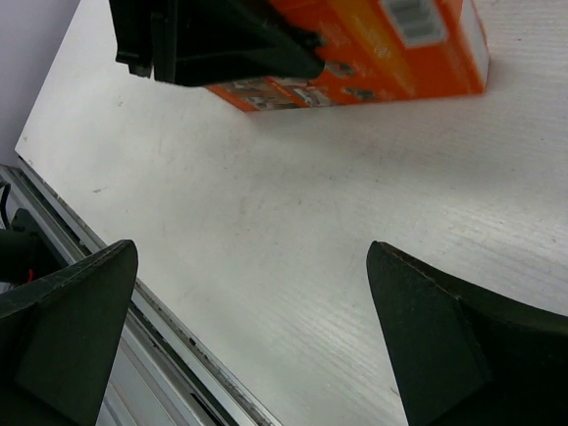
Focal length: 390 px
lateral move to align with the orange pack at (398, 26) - 6.5 cm to the right
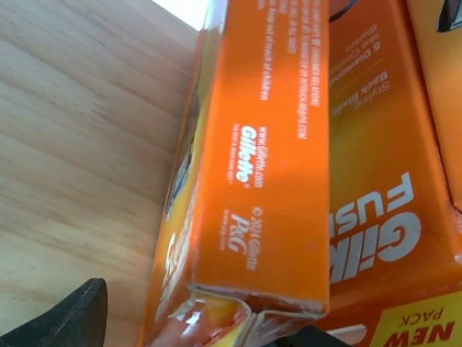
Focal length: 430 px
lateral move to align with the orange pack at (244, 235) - 1.6 cm to the right
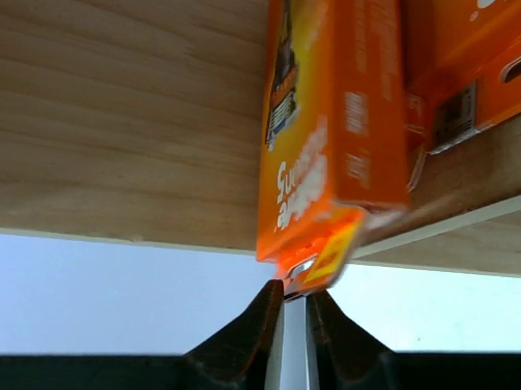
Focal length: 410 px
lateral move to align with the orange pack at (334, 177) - 1.4 cm to the right
